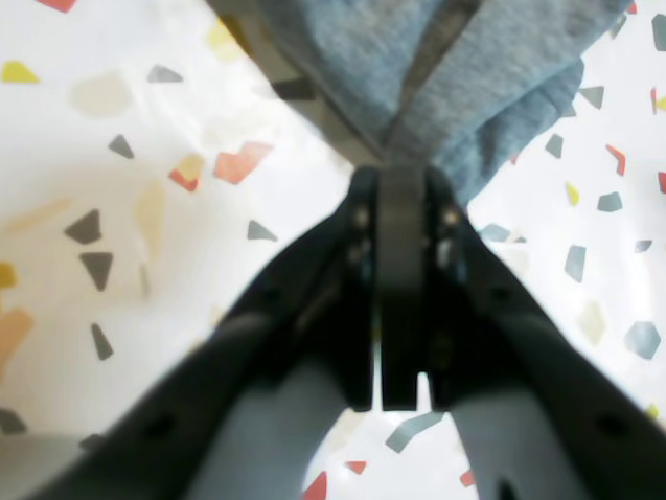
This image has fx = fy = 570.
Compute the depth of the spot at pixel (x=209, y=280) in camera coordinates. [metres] Around 0.155m
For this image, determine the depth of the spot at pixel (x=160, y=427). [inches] Around 2.6in
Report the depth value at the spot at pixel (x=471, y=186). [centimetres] Around 16.6cm
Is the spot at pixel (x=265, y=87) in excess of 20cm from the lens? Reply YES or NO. NO
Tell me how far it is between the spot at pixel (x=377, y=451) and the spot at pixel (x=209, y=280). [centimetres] Around 6.9cm
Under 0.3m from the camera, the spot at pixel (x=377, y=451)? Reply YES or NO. YES
